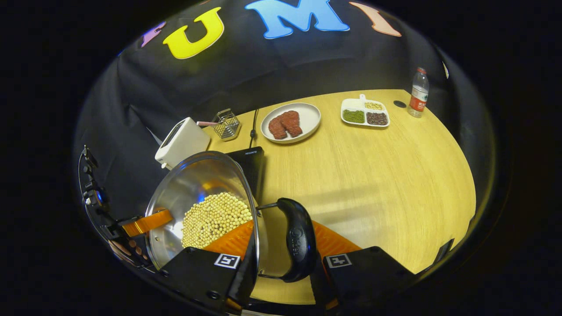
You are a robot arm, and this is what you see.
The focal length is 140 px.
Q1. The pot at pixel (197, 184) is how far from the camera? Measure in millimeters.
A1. The pot at pixel (197, 184) sits about 209 mm away.

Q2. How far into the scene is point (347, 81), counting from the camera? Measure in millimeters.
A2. Roughly 467 mm.

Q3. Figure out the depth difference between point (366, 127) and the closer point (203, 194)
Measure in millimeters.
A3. That's about 141 mm.

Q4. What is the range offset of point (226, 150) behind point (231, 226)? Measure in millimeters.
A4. About 324 mm further away.

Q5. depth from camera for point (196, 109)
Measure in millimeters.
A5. The depth is 607 mm.

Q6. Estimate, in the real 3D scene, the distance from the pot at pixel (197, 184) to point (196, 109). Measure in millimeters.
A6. Best guess: 626 mm.

